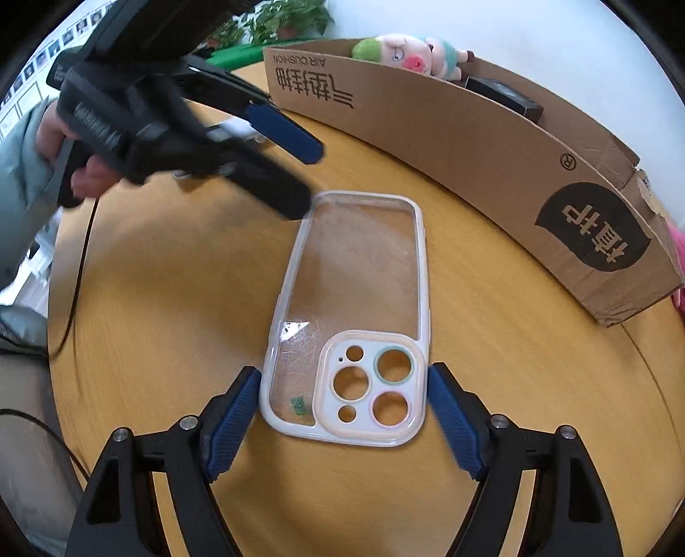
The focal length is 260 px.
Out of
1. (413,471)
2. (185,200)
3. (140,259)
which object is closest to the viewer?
(413,471)

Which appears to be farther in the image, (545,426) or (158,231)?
(158,231)

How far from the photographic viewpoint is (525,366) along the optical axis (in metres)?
0.12

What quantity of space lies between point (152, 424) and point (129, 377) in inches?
1.49

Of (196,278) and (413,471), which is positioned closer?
(413,471)

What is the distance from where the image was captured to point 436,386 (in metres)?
0.11

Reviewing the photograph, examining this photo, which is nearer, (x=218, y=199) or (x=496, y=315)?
(x=496, y=315)

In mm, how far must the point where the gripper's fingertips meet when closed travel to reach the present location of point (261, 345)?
47

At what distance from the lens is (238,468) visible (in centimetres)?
10.6

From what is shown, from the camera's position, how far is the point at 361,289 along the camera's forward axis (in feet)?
0.48

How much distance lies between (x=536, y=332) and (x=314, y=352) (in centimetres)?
14.0

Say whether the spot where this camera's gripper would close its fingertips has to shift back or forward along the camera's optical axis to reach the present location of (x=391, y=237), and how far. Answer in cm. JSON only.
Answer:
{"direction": "forward", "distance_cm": 3.7}

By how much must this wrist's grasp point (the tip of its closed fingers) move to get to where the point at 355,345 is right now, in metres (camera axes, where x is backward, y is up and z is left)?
(0.008, 0.013, -0.005)

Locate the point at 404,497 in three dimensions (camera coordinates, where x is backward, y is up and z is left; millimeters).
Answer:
(-99, -99, -31)

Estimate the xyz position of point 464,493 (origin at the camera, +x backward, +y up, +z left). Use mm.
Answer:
(-97, -103, -64)

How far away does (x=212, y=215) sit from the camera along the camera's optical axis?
185mm

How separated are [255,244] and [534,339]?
19.5 cm

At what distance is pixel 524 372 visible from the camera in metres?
0.12

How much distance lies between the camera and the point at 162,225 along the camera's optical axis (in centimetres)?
18.5

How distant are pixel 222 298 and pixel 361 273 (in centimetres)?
8.6

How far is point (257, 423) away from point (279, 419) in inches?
0.53

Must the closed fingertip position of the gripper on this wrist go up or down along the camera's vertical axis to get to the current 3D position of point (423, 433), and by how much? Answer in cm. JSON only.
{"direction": "down", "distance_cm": 3.0}

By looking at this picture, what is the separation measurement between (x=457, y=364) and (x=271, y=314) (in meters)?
0.11

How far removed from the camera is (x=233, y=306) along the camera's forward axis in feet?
0.49

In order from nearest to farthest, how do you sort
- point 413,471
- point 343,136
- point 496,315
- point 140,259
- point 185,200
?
point 413,471 < point 496,315 < point 140,259 < point 185,200 < point 343,136

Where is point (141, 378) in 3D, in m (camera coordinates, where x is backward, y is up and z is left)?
(-0.126, -0.053, 0.130)

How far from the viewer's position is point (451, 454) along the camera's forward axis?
10.8cm
